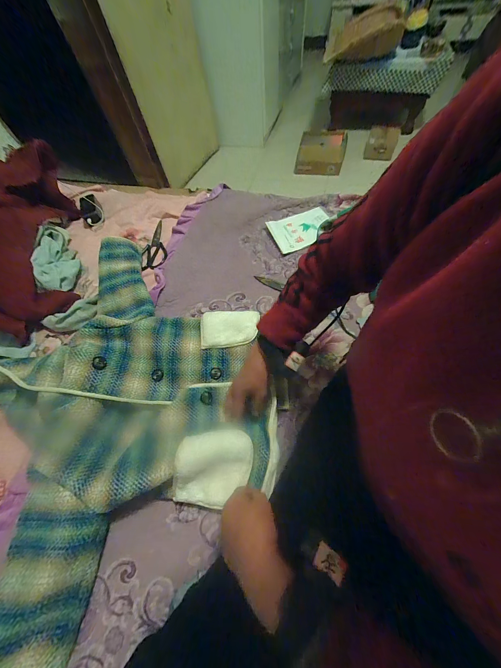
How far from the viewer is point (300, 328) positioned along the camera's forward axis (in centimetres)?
37.9

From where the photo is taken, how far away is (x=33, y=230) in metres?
0.69

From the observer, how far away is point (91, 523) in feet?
1.23

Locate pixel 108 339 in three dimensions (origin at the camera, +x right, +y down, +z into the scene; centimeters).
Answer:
(-31.5, 1.2, 51.8)

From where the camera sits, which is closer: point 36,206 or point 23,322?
point 23,322

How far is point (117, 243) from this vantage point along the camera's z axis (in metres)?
0.67

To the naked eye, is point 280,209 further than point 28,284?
Yes

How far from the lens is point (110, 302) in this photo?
0.60 metres

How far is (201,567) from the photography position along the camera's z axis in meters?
0.38

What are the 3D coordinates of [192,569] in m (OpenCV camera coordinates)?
(-0.095, 0.386, 0.383)

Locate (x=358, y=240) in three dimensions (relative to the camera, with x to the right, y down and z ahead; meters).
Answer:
(0.129, -0.112, 0.280)

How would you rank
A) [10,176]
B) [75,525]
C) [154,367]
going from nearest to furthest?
[75,525] < [154,367] < [10,176]

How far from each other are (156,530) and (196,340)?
1.180ft

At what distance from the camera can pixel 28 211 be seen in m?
0.75

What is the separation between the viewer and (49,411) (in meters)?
0.41

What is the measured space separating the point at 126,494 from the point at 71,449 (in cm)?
12.6

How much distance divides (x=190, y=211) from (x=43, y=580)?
2.942 ft

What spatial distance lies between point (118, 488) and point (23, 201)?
939 millimetres

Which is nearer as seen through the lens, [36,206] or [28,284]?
[28,284]

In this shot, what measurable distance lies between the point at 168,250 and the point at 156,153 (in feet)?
5.69

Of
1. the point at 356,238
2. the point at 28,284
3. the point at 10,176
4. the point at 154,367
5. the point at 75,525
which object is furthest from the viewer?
the point at 10,176

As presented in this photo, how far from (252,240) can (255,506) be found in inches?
26.15

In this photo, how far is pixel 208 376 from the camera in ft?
1.65
